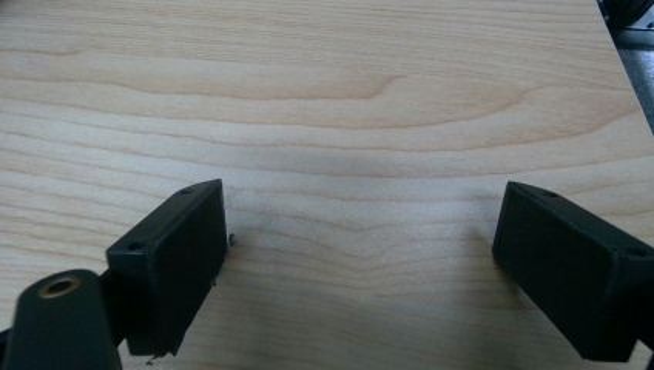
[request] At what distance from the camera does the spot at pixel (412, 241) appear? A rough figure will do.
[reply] About 105 millimeters from the camera.
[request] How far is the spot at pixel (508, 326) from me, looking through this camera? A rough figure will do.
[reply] The spot at pixel (508, 326) sits about 94 millimeters away.
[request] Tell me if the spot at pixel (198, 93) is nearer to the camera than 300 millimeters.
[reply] yes
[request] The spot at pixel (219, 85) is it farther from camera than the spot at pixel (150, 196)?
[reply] yes
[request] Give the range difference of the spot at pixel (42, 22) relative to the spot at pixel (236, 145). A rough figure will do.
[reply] Roughly 31 millimeters farther from the camera.
